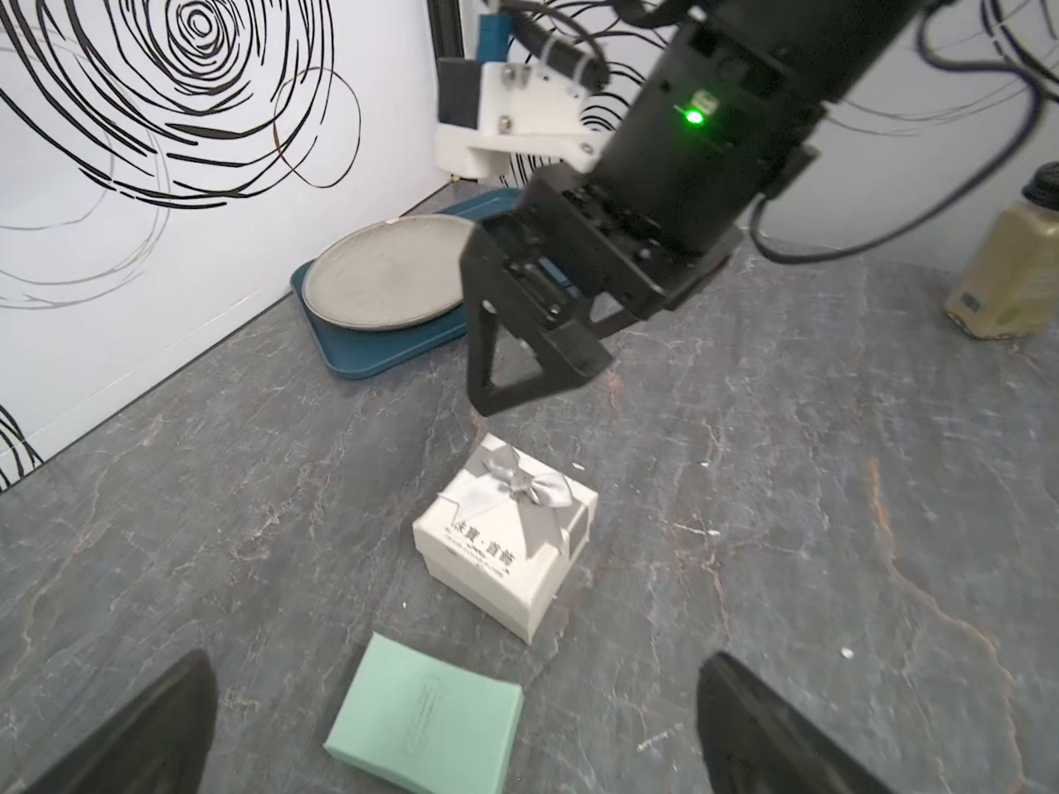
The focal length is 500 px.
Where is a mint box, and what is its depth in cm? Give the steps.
Pixel: (426, 738)
Endpoints: (348, 689), (509, 761)
Size in the image = √((509 − 348)² + (761 − 689)²) = 176 px
Real size ≈ 8.1 cm
Depth = focal length × real size / size in the image = 500 × 8.1 / 176 = 23.0 cm
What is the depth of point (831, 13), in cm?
13.6
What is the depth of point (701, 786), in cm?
22.1
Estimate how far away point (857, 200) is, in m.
0.488
